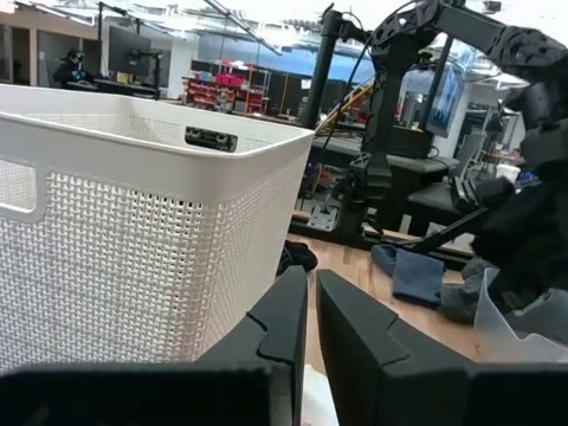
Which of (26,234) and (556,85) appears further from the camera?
(556,85)

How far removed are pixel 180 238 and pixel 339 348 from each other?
0.130m

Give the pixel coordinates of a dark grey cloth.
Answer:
(557, 256)

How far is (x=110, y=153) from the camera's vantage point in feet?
0.603

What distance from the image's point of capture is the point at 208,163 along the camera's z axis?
180 millimetres

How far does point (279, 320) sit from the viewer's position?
73mm

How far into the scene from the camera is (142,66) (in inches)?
129.50

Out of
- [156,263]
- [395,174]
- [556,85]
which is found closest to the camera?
[156,263]

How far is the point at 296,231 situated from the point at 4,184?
0.453 m

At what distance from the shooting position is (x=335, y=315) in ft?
0.274

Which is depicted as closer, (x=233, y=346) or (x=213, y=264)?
(x=233, y=346)

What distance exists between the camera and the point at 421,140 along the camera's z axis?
1109mm

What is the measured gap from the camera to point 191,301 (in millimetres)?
207

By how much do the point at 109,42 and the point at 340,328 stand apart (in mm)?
3601

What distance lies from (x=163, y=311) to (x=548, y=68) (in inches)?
18.80

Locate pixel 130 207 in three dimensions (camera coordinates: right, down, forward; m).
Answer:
(-0.078, -0.003, 0.192)

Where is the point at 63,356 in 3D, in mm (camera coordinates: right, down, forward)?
(-134, 87, 228)

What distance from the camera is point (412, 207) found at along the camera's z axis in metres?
0.902
